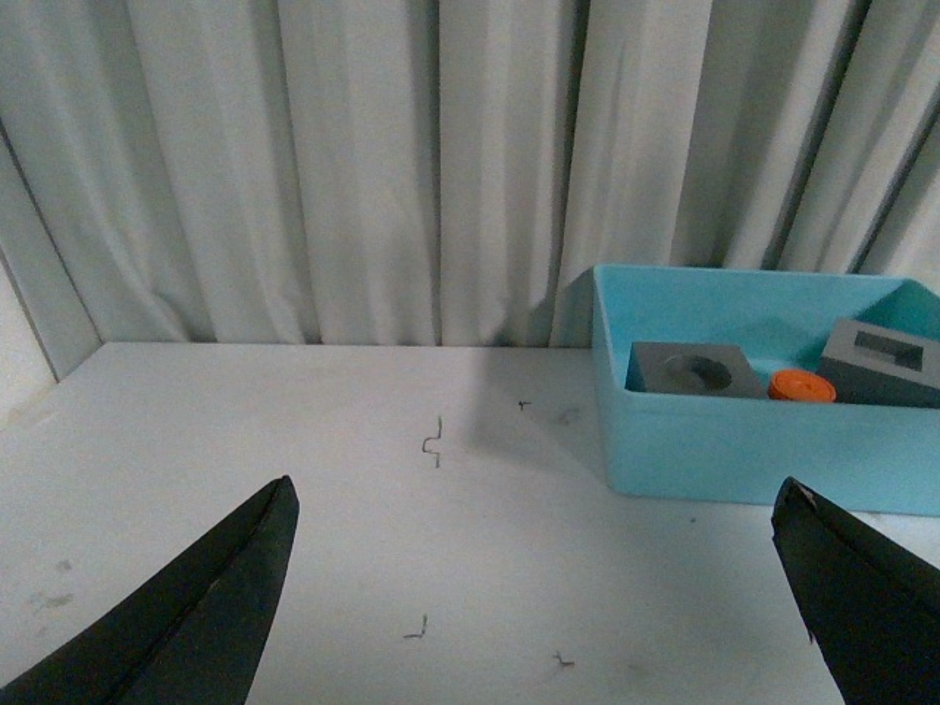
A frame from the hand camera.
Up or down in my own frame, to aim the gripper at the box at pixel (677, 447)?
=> To aim directly at the box at pixel (677, 447), the end effector must shift, in its own frame, down.
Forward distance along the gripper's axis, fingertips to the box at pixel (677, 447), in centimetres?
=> The approach depth from the fingertips to the box at pixel (677, 447) is about 25.7 centimetres.
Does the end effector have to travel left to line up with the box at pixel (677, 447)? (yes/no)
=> No.
